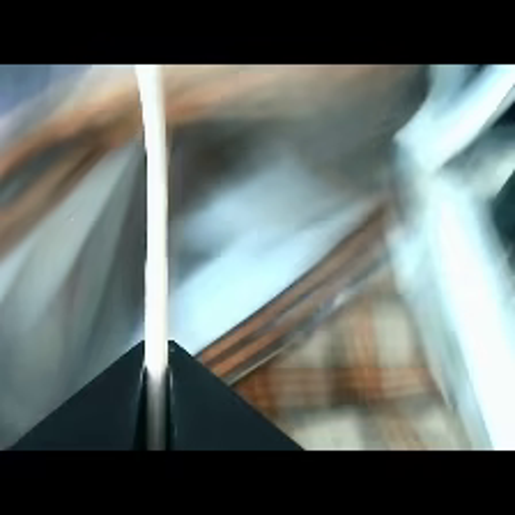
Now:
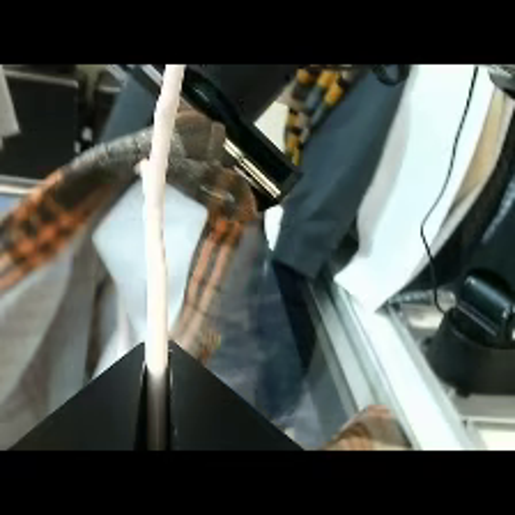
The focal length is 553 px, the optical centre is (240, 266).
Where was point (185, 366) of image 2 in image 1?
on the gripper
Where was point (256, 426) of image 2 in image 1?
on the gripper
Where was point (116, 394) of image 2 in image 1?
on the gripper
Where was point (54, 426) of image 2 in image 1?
on the gripper
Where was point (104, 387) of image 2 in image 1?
on the gripper
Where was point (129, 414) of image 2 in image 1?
on the gripper
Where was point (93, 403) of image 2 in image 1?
on the gripper
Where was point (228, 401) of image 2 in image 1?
on the gripper
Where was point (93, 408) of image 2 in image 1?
on the gripper
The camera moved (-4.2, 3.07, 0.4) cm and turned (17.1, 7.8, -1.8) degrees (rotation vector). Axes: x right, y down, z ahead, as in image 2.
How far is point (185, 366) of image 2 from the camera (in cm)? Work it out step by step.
In image 1: it moves with the camera, so can't triangulate
Depth by eye: about 13.7 cm
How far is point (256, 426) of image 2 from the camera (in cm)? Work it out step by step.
In image 1: it moves with the camera, so can't triangulate
Depth by eye: about 10.8 cm
